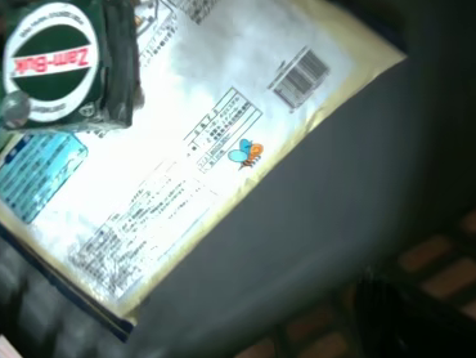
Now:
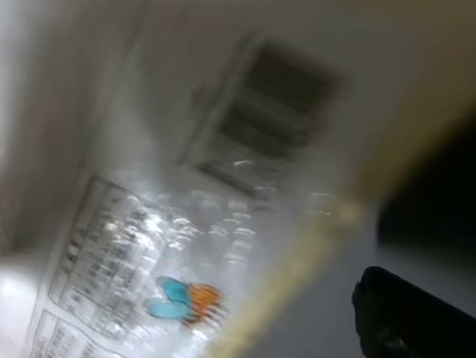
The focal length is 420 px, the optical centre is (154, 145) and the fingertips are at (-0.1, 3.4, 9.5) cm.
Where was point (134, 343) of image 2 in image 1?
[212, 175]
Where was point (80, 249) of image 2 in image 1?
[210, 121]
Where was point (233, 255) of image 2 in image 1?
[275, 132]
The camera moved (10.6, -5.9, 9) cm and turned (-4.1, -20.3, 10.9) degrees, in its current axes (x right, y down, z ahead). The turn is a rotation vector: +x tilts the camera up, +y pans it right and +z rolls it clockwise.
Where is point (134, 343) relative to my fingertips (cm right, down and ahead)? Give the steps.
In image 1: (212, 175)
Lens distortion: small
Without the rotation = (212, 175) rotated by (4.1, 20.3, -10.9) degrees = (380, 118)
Shift in x = 380 - 134 = 246 px
Pixels from centre = 380 - 154 = 226 px
Depth = (focal length * move right - pixels from centre * move ahead) / shift = (420 * 10.6 - 226 * 9) / 246 = (4452 - 2034) / 246 = 2418 / 246 = 9.8 cm
Right of the camera = (x - centre x) * depth / focal length = (134 - 154) * 9.8 / 420 = -0.5 cm
Down from the camera = (y - centre y) * depth / focal length = (343 - 145) * 9.8 / 420 = 4.6 cm
From the fingertips = (right, down, depth) - fingertips = (-0.5, 4.6, 9.8) - (-0.1, 3.4, 9.5) = (-0.4, 1.2, 0.3) cm
Between the fingers? maybe
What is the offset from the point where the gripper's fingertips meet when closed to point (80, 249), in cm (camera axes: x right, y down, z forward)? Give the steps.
In image 1: (210, 121)
Lens distortion: small
Without the rotation = (210, 121) rotated by (4.1, 20.3, -10.9) degrees = (367, 59)
Shift in x = 367 - 80 = 287 px
Pixels from centre = 367 - 154 = 213 px
Depth = (focal length * move right - pixels from centre * move ahead) / shift = (420 * 10.6 - 213 * 9) / 287 = (4452 - 1917) / 287 = 2535 / 287 = 8.8 cm
Right of the camera = (x - centre x) * depth / focal length = (80 - 154) * 8.8 / 420 = -1.6 cm
Down from the camera = (y - centre y) * depth / focal length = (249 - 145) * 8.8 / 420 = 2.2 cm
From the fingertips = (right, down, depth) - fingertips = (-1.6, 2.2, 8.8) - (-0.1, 3.4, 9.5) = (-1.5, -1.2, -0.7) cm
Between the fingers? maybe
